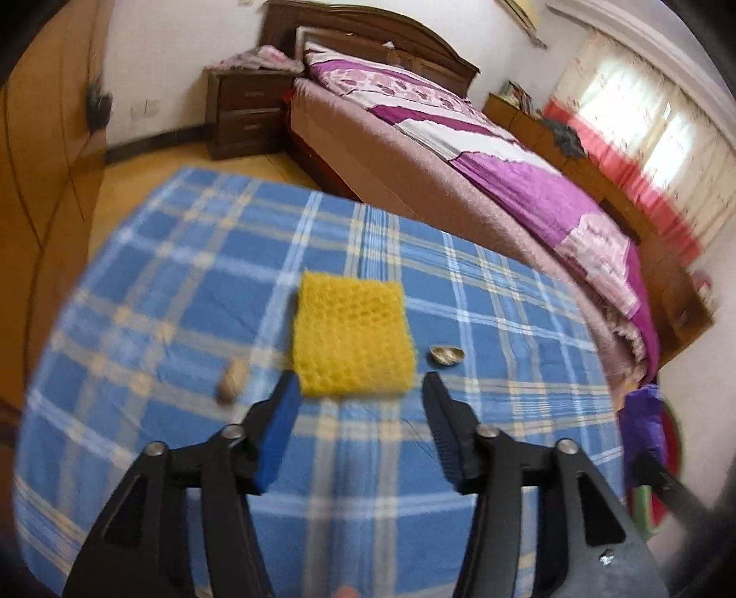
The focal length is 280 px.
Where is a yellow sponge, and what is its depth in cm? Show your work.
Pixel: (353, 343)
Endpoints: (294, 334), (409, 334)
Span in pixels = 409 - 294 = 115 px
Physical span: about 7.4 cm
Distance = focal length * physical span / span in pixels = 280 * 7.4 / 115 = 18.0 cm
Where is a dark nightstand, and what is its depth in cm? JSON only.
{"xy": [246, 108], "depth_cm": 108.6}
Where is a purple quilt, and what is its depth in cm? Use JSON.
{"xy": [548, 204], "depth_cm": 74.0}
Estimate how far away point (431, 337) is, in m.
0.21
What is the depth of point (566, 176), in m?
2.11
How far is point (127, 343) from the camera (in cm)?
13.2
